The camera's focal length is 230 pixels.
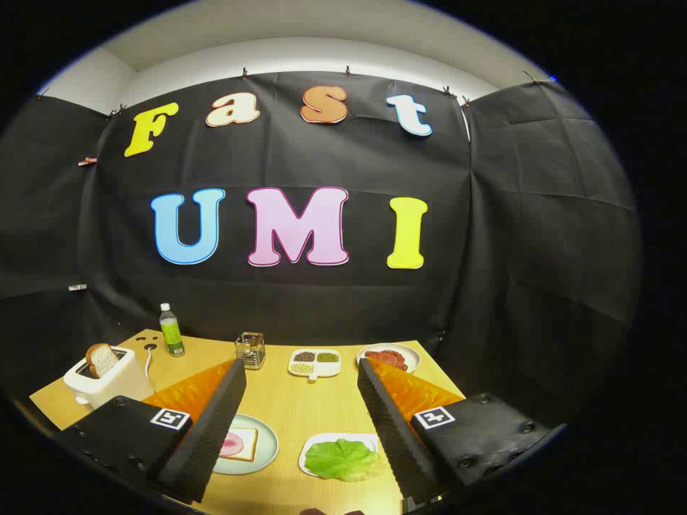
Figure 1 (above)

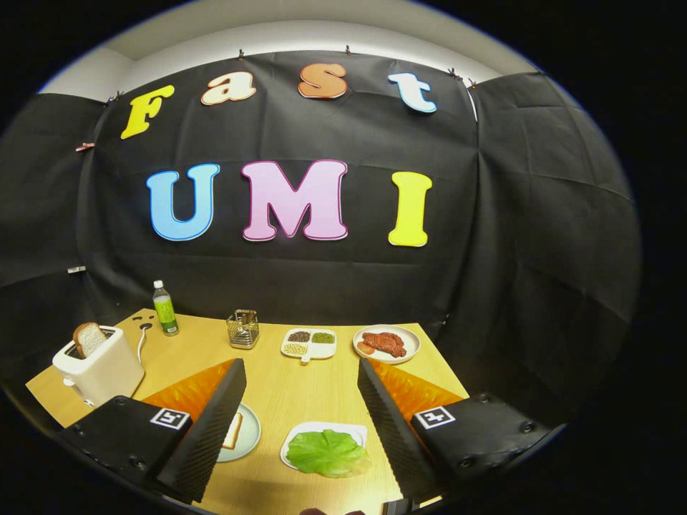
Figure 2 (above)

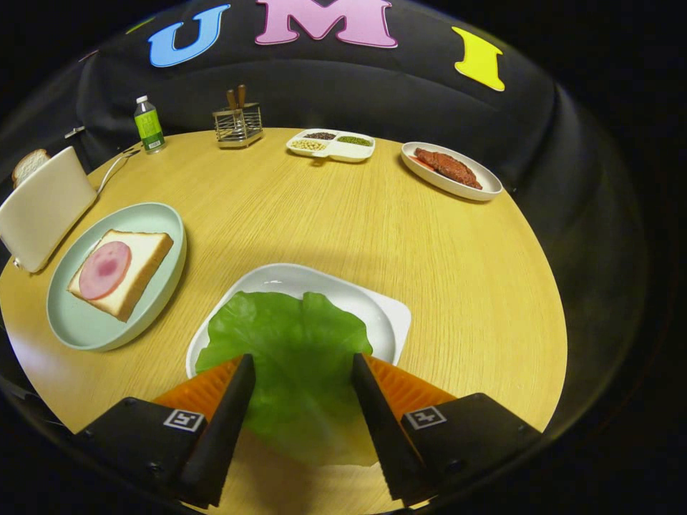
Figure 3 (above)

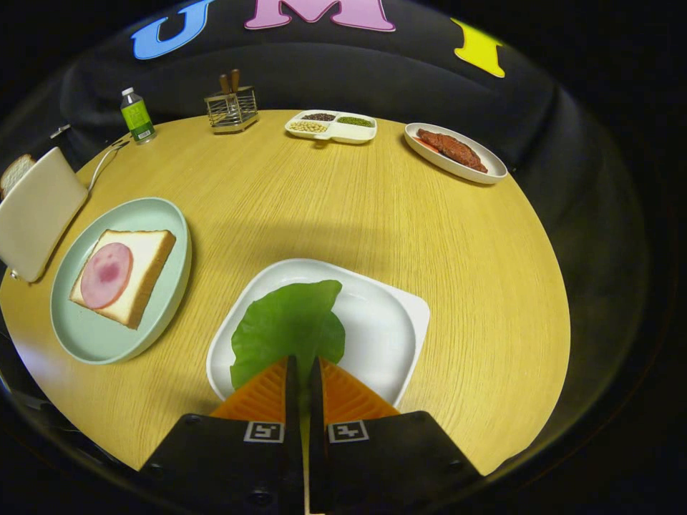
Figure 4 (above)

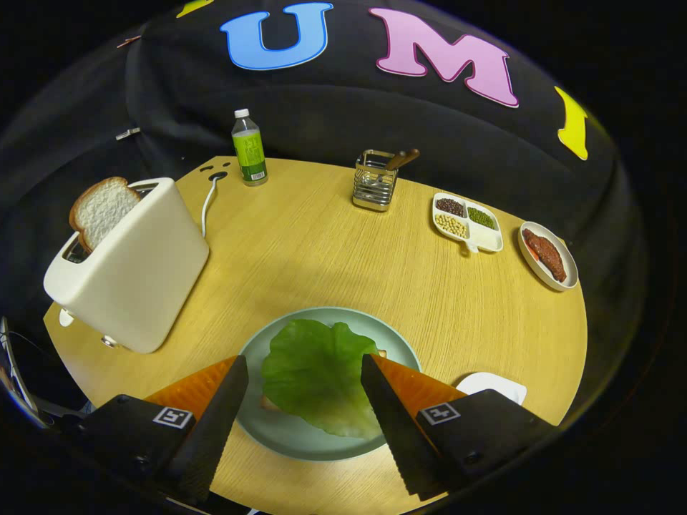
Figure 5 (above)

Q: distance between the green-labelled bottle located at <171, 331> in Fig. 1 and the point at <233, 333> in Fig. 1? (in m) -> 0.263
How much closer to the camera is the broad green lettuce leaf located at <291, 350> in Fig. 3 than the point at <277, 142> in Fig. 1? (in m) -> 0.638
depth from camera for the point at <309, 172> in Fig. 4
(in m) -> 0.294
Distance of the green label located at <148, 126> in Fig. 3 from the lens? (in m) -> 0.342
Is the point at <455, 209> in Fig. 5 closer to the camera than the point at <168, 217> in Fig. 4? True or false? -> false
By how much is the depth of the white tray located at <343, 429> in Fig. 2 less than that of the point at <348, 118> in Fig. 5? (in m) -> 0.181
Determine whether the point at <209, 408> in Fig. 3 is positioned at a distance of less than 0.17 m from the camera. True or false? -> true
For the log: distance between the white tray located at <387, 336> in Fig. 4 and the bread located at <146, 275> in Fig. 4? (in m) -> 0.211
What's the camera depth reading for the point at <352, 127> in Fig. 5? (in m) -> 0.517
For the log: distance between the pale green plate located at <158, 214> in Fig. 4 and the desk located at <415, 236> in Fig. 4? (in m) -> 0.280
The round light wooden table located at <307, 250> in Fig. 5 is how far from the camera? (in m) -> 0.361
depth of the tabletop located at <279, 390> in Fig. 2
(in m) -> 0.432
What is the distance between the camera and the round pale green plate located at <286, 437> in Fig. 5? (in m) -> 0.158
